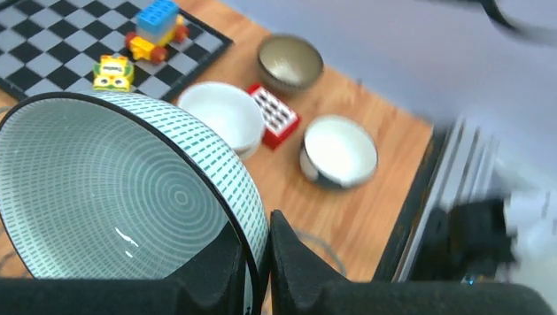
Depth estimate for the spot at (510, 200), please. 0.445 metres
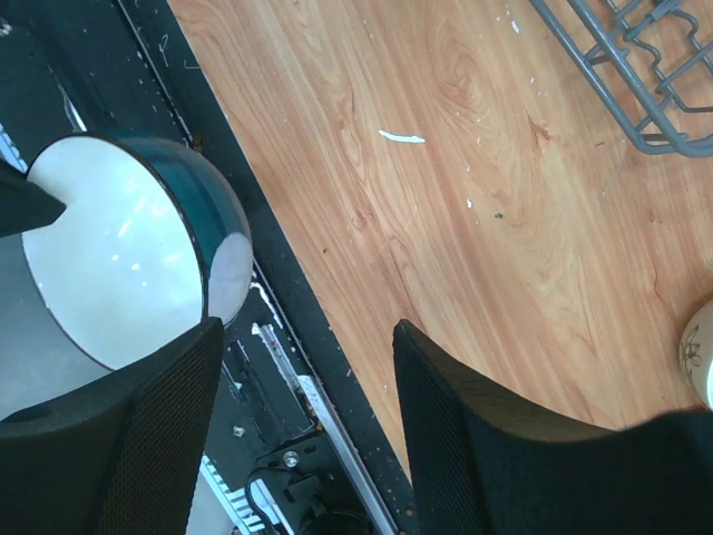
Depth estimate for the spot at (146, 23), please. 0.324 metres
